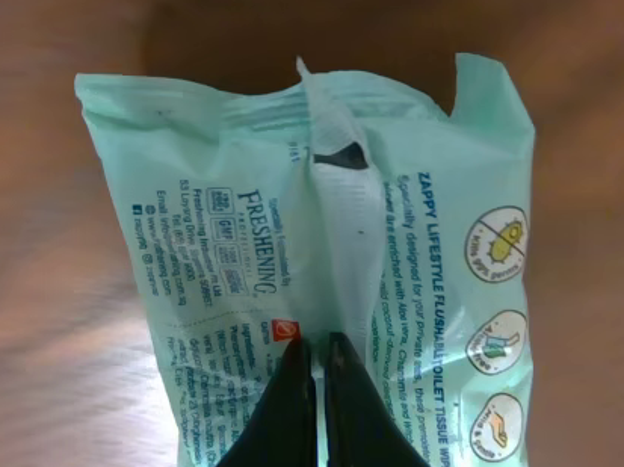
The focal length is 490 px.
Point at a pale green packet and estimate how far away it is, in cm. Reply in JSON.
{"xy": [250, 204], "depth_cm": 8.6}
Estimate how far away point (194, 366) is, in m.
0.09
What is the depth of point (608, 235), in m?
0.11
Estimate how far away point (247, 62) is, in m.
0.10
